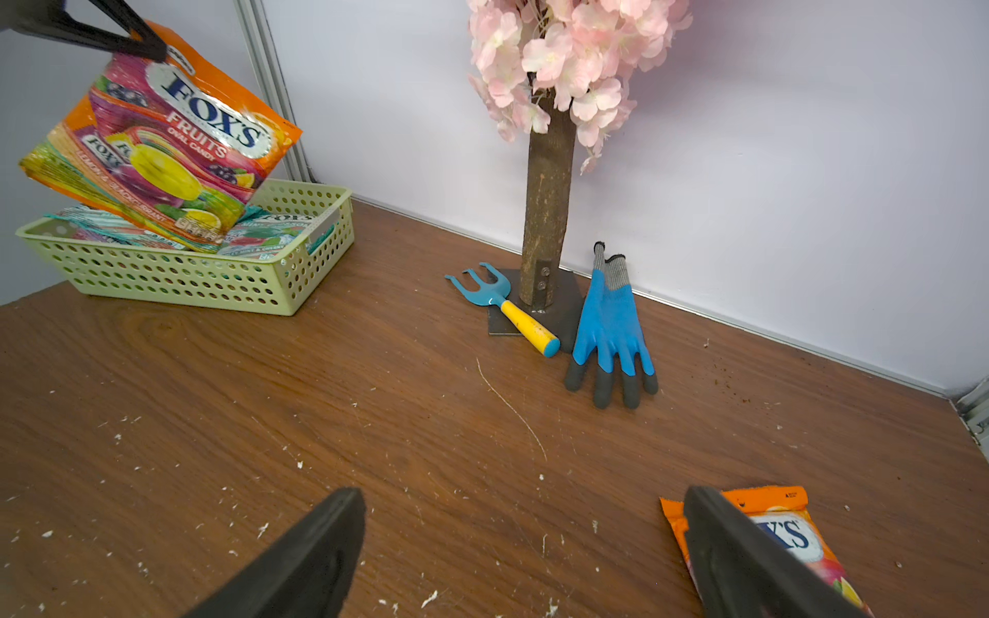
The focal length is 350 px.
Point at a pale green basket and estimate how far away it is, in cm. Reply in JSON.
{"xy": [163, 275], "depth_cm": 41.7}
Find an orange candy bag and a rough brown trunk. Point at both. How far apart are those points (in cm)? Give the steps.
Orange candy bag: pixel (170, 144), depth: about 36.6 cm
Rough brown trunk: pixel (551, 149), depth: about 36.4 cm
Offset in the image plane: about 40.5 cm
Depth offset = 36.6 - 36.4 = 0.2 cm
Distance = sqrt(offset in the image plane^2 + depth offset^2) = sqrt(40.5^2 + 0.2^2) = 40.5 cm
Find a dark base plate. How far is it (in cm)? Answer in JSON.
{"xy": [561, 316], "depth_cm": 49.4}
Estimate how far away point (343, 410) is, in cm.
36.7
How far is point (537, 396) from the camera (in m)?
0.400
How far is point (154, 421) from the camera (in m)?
0.340
